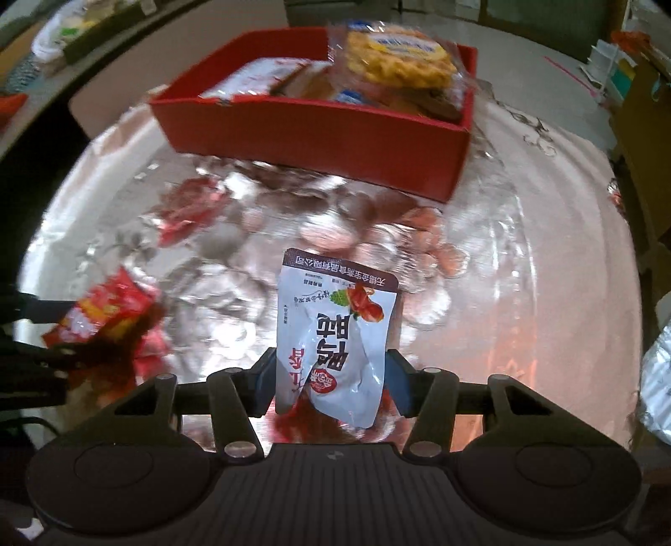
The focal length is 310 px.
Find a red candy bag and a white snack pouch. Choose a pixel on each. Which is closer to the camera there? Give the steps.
Red candy bag: pixel (105, 311), depth ≈ 18.7 cm
White snack pouch: pixel (336, 336), depth ≈ 14.3 cm
Comparison: 14.3 < 18.7
Closer to the camera: white snack pouch
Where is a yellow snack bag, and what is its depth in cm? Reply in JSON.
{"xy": [399, 55], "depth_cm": 16.3}
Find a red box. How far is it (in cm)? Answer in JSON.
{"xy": [319, 139], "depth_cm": 21.3}
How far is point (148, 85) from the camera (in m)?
0.351
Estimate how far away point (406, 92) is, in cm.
20.5
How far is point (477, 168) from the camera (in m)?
0.240
